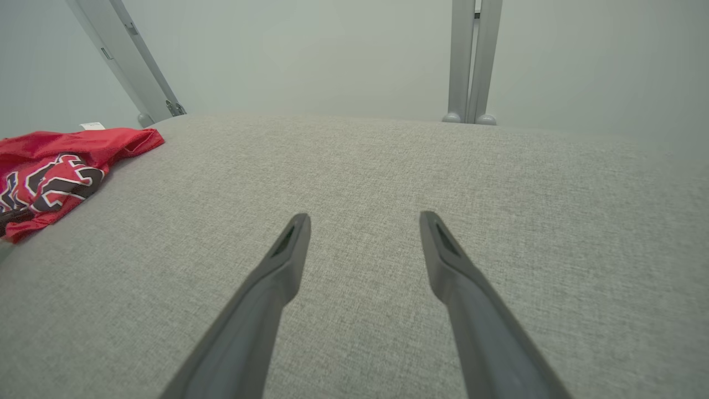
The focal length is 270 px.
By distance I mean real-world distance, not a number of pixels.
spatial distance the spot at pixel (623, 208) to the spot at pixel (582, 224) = 0.034 metres.
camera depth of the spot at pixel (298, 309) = 0.154 metres.
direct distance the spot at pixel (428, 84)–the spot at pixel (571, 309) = 0.514 metres.
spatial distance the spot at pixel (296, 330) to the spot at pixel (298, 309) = 0.011 metres.
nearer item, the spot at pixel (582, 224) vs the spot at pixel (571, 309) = The spot at pixel (571, 309).
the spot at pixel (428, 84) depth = 0.555 metres.
